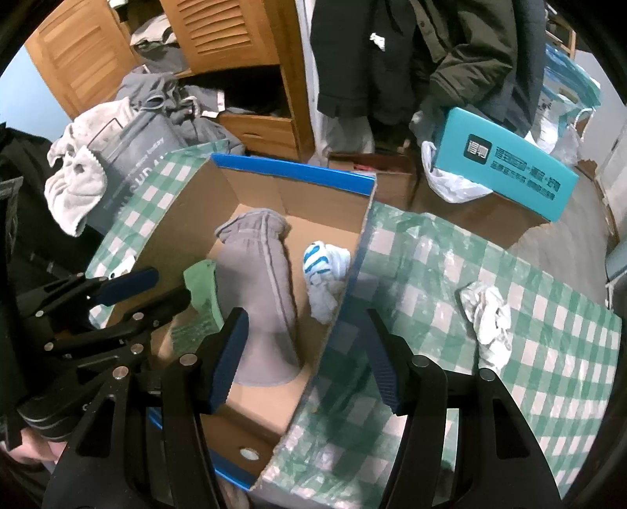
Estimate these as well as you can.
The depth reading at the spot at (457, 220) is fifty-two centimetres.
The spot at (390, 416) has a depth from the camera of twenty-one centimetres.
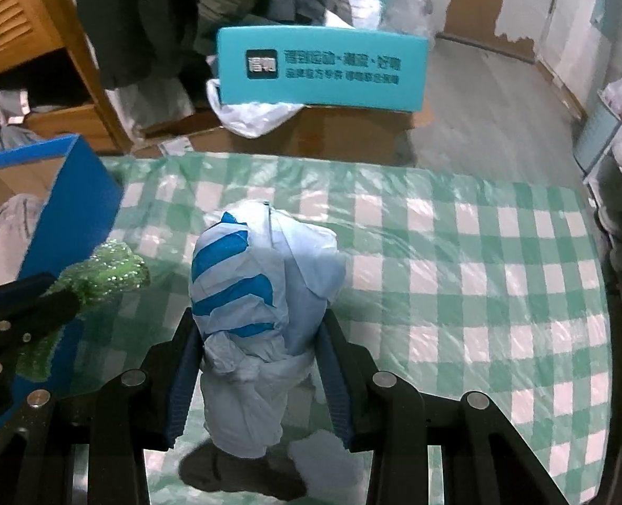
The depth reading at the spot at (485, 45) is one hundred twenty-four centimetres.
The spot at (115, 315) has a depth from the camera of twenty-seven centimetres.
